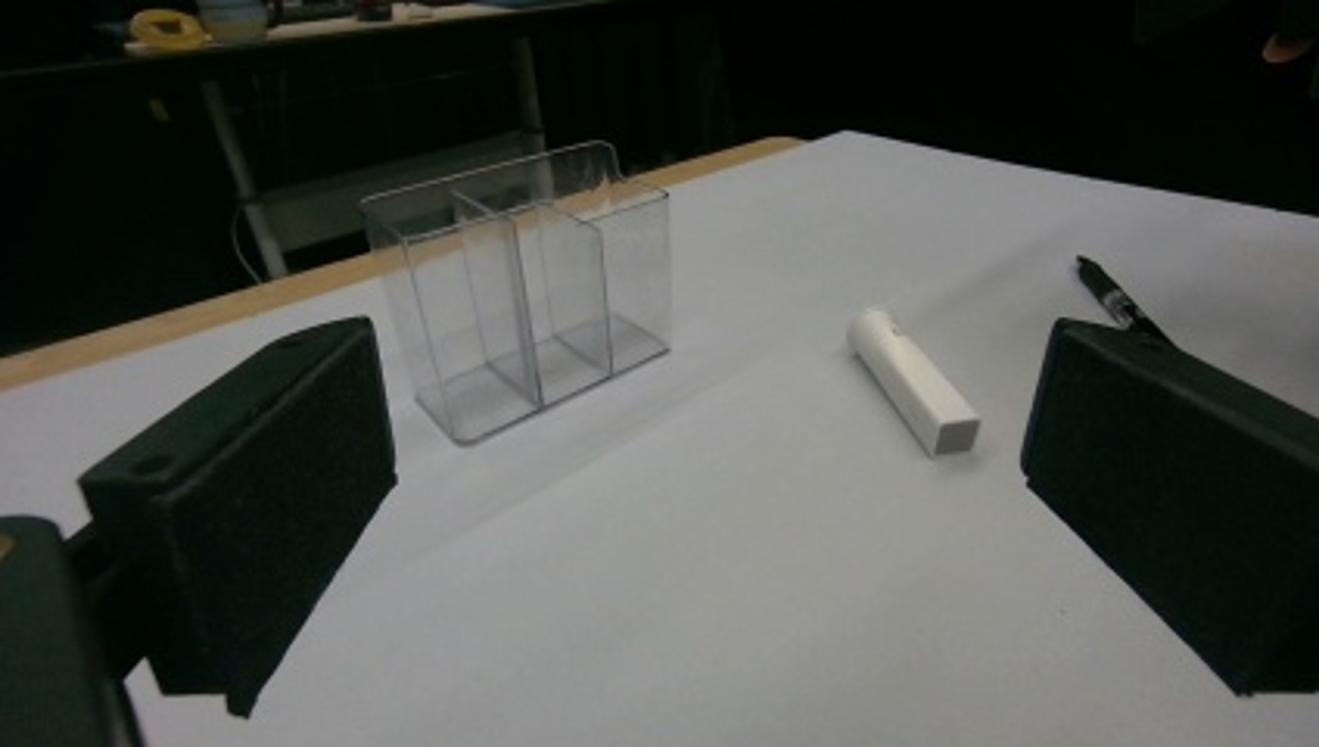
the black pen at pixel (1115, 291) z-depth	38.0 cm
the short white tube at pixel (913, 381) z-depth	29.9 cm
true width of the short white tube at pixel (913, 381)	2.5 cm
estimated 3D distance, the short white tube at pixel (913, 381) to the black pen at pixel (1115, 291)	17.5 cm
